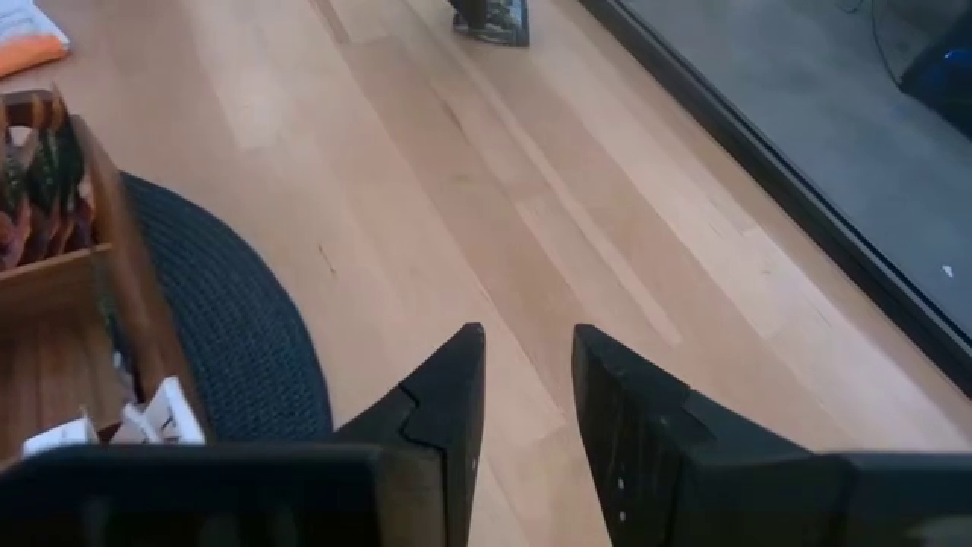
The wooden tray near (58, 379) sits 22.6 centimeters from the gripper's fingertips.
